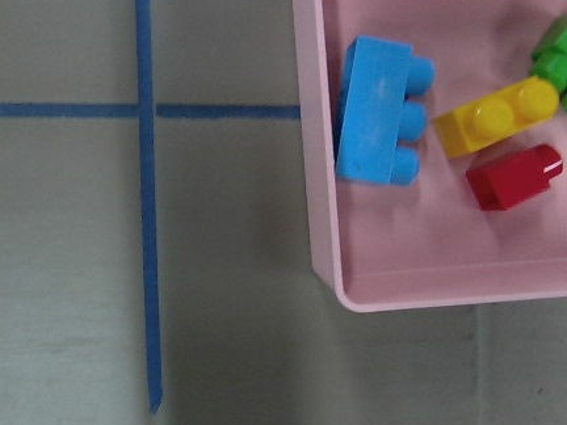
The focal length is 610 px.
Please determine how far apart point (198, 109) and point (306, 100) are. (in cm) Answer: About 7.7 centimeters.
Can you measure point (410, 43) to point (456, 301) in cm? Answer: My estimate is 20.0 centimeters.
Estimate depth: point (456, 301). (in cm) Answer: Approximately 34.1 centimeters.
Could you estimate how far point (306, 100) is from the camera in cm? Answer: Approximately 40.4 centimeters.
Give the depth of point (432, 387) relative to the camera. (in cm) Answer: Approximately 45.0 centimeters.
